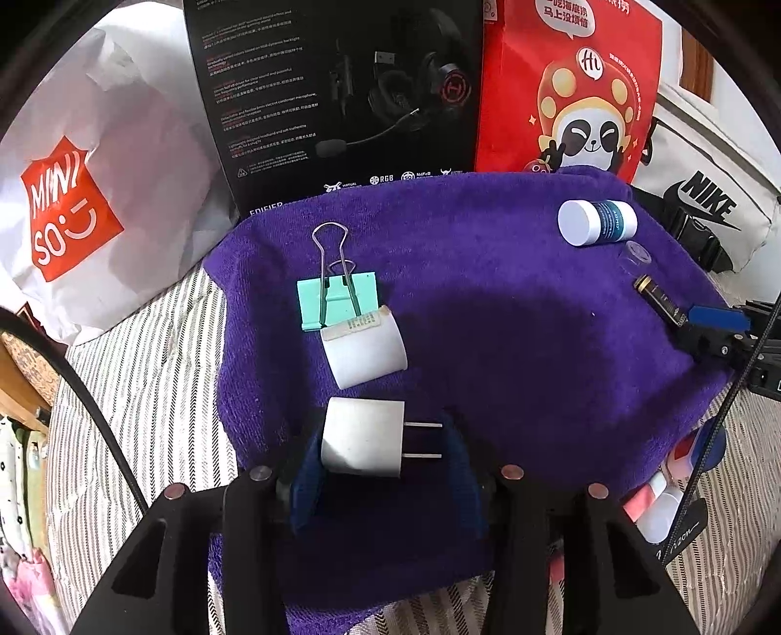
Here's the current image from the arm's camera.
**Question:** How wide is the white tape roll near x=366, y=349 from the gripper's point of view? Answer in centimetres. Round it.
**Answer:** 3 cm

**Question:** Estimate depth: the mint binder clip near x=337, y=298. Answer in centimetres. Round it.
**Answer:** 15 cm

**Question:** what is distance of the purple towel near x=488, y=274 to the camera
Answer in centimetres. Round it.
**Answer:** 17 cm

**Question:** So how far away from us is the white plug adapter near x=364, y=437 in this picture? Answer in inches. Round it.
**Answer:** 4 in

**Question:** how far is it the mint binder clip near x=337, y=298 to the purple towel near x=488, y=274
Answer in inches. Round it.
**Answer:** 4 in

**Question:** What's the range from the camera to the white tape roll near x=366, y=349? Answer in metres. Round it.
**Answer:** 0.12 m

